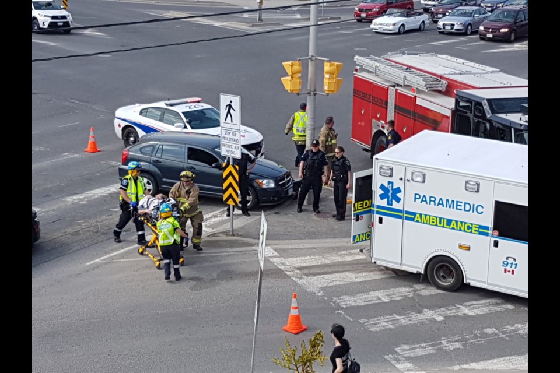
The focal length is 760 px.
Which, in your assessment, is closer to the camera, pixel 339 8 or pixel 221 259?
pixel 221 259

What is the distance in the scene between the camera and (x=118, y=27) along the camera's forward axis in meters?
40.3

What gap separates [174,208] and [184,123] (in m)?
6.55

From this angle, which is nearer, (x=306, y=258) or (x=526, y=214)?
(x=526, y=214)

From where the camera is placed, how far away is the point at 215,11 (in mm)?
46031

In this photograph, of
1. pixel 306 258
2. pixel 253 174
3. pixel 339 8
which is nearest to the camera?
pixel 306 258

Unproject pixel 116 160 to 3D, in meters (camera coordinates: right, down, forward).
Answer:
(-4.22, -0.67, 19.72)

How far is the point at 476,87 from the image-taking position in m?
17.0

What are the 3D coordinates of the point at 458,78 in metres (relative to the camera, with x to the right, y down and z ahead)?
(4.12, -2.48, 17.61)

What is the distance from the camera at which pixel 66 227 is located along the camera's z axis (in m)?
15.4

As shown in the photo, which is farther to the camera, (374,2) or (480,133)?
(374,2)

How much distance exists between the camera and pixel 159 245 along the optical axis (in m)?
12.7

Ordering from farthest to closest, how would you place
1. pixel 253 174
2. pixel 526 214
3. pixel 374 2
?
pixel 374 2, pixel 253 174, pixel 526 214

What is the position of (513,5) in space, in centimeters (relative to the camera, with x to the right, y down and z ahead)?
(1210, -940, 3972)

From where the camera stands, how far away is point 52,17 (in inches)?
1448

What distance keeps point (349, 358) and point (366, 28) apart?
35.3 metres

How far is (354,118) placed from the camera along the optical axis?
20469 millimetres

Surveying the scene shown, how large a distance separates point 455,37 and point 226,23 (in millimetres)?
12488

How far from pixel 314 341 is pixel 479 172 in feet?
18.0

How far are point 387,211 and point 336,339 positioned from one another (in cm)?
469

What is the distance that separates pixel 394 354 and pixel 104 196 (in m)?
8.99

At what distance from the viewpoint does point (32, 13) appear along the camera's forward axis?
37.6 metres

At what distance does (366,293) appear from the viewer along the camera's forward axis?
40.4ft
